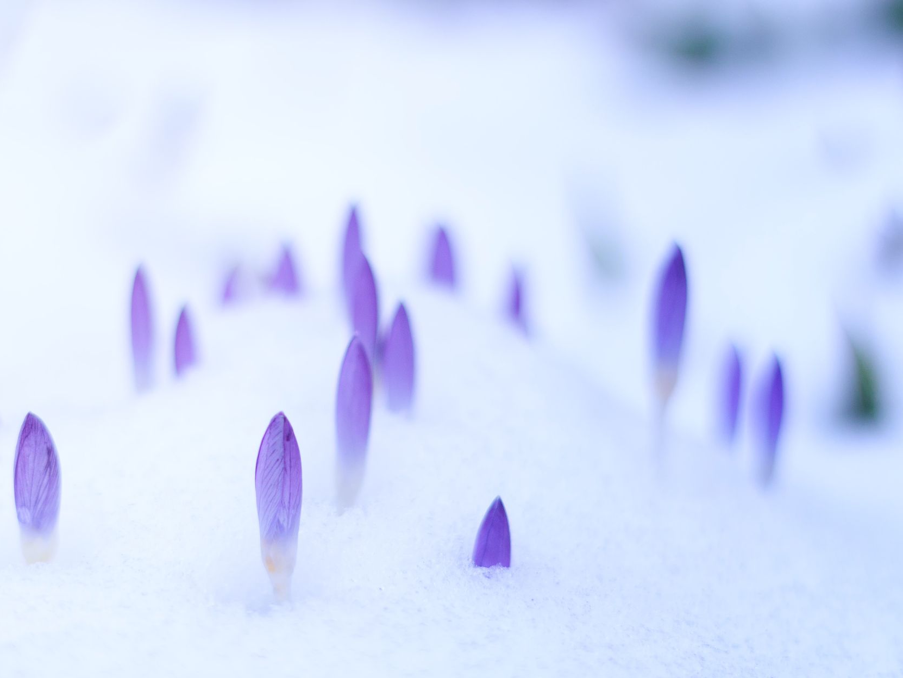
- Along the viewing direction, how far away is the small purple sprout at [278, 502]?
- 29.9 cm
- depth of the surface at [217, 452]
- 34.7 cm
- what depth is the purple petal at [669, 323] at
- 38.0 cm
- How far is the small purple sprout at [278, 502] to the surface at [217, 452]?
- 5.2 cm
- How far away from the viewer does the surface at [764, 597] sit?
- 34.2 cm
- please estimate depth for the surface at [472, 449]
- 36.1 cm
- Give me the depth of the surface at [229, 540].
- 32.1 cm
